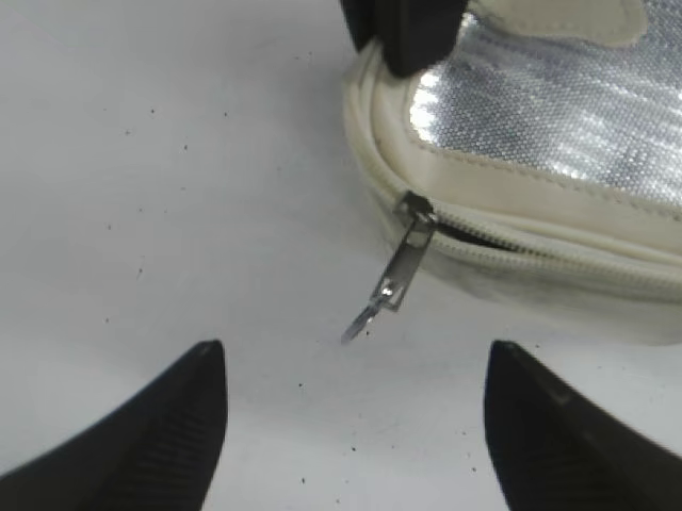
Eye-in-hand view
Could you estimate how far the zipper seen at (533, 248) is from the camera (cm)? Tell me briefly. Measured from the camera, the zipper seen at (533, 248) is 13.0 centimetres away.
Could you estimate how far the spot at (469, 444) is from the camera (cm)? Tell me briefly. Measured from the camera, the spot at (469, 444) is 25.0 centimetres away.
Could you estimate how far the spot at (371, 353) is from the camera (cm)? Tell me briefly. Measured from the camera, the spot at (371, 353) is 26.4 centimetres away.
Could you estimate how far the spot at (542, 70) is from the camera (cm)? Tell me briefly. Measured from the camera, the spot at (542, 70) is 14.0 centimetres away.
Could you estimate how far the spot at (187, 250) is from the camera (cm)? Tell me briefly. Measured from the camera, the spot at (187, 250) is 28.8 centimetres away.
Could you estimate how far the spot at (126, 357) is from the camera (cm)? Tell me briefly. Measured from the camera, the spot at (126, 357) is 28.2 centimetres away.
